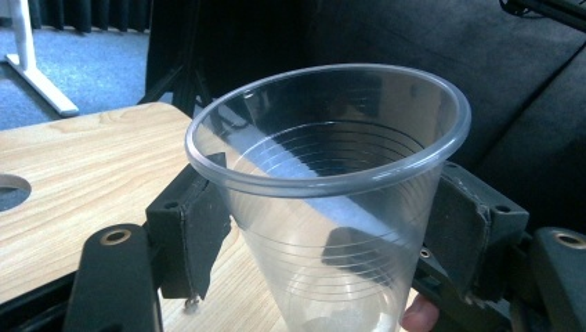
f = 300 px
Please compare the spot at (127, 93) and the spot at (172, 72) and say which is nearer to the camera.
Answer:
the spot at (172, 72)
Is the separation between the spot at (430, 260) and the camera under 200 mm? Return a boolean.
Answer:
true
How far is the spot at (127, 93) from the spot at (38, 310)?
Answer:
1724 mm
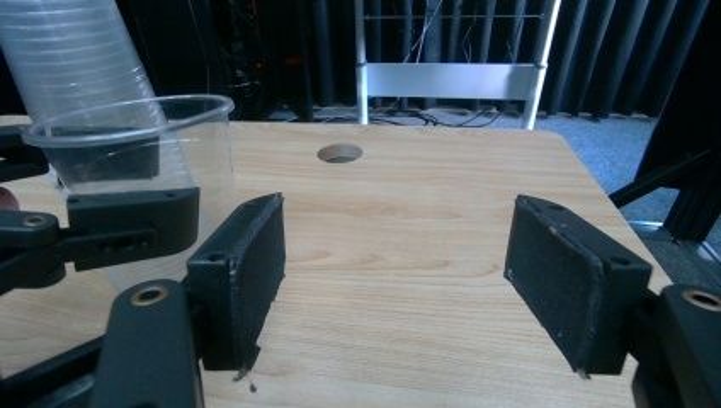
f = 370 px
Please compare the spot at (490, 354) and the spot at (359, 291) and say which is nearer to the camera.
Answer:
the spot at (490, 354)
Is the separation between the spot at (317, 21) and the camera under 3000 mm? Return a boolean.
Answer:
true
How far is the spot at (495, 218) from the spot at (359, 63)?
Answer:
1463 mm
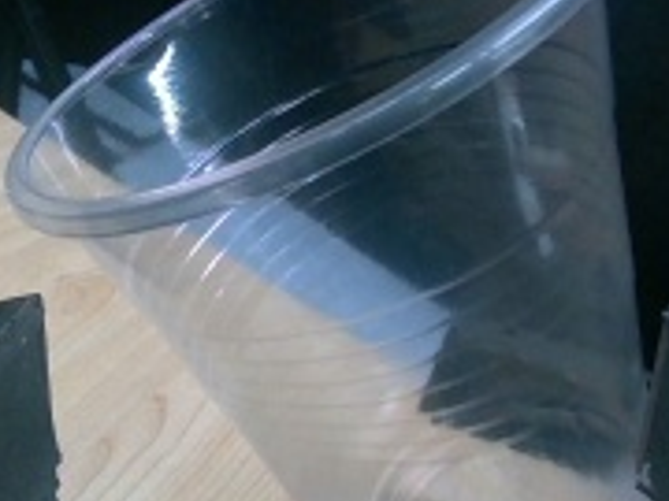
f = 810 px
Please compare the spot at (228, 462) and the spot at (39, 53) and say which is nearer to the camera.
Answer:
the spot at (228, 462)
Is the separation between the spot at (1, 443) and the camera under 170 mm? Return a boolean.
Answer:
true
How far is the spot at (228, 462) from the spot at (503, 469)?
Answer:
249 mm
